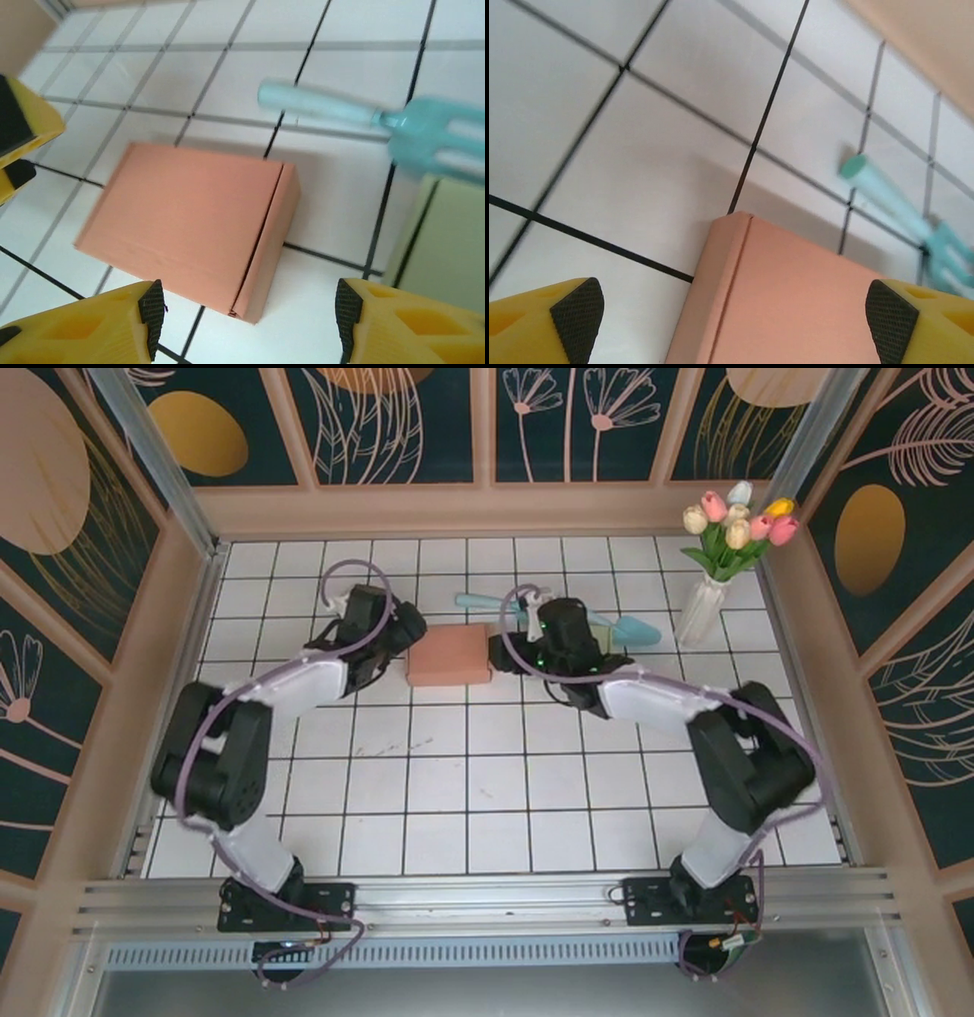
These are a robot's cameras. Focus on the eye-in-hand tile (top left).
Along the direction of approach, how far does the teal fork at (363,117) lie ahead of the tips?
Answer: Roughly 156 millimetres ahead of the tips.
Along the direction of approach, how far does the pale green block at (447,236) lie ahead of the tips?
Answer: Roughly 54 millimetres ahead of the tips.
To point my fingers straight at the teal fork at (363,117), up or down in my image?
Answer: Up, as the camera sees it.
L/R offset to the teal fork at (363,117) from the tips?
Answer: Close to 89 millimetres to the right.
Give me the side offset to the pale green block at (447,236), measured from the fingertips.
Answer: Probably 101 millimetres to the right.
